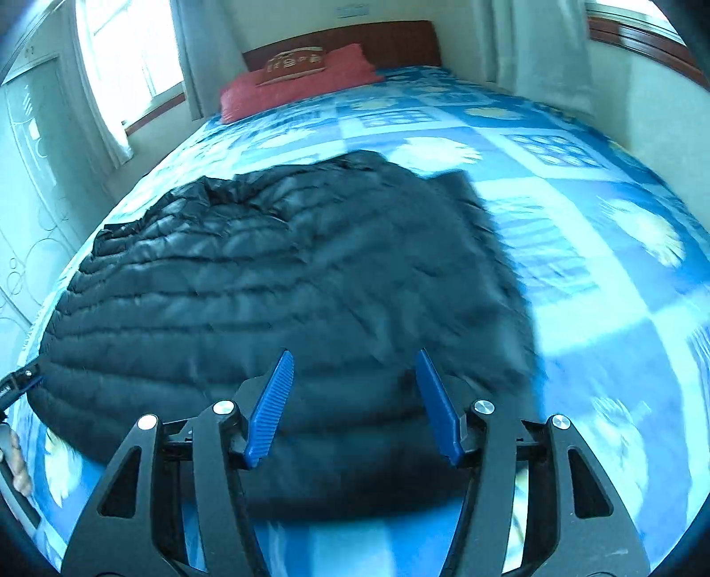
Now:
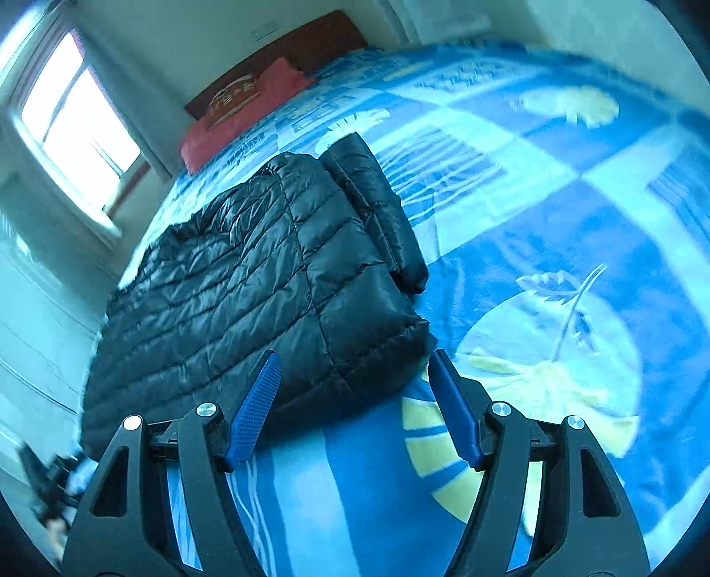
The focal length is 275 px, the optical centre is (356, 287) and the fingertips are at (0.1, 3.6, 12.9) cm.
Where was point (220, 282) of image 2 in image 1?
[272, 289]
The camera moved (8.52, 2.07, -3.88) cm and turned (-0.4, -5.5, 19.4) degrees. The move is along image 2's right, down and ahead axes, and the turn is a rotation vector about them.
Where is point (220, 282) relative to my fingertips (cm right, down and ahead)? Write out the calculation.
In image 1: (272, 289)
Lens distortion: too large to triangulate
Depth ≈ 21.5 cm
Right of the camera ≈ -11.6 cm
Down from the camera ≈ -0.5 cm
Offset = (right, down, depth) - fingertips = (-11.6, -0.5, 21.5) - (0.1, 3.6, 12.9) = (-11.7, -4.1, 8.6) cm
Is that point where the fingertips would close? no
